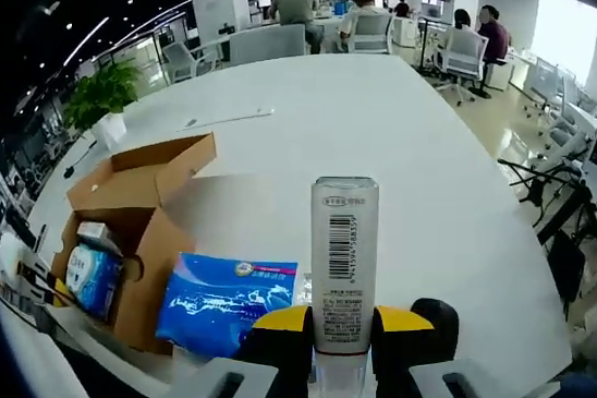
the box at x=145, y=181 depth value ... 27.0 cm
estimated 3D distance, the blue wipes pack at x=218, y=298 to the box at x=145, y=181 ... 25.2 cm
the tube width, estimated ... 2.6 cm
